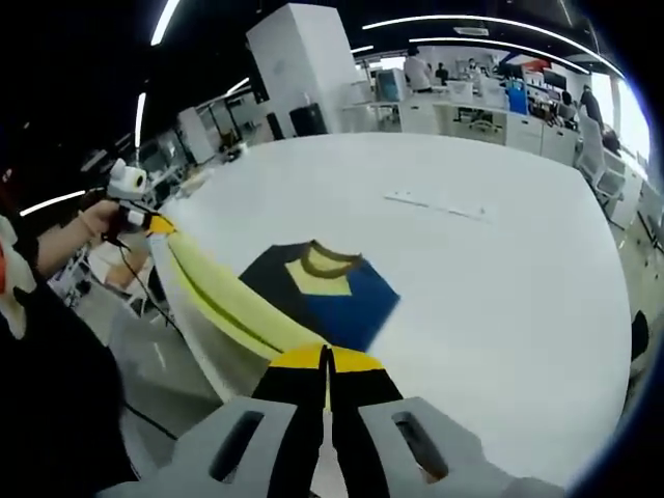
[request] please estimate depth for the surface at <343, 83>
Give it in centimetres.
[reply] 249.8 centimetres
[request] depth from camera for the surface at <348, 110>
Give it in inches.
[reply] 106.5 inches
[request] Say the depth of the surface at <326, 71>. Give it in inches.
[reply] 87.6 inches
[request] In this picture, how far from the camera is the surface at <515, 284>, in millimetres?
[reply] 267 millimetres
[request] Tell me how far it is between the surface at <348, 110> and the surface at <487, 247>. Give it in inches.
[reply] 121.9 inches
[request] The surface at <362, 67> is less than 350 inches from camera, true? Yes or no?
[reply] Yes
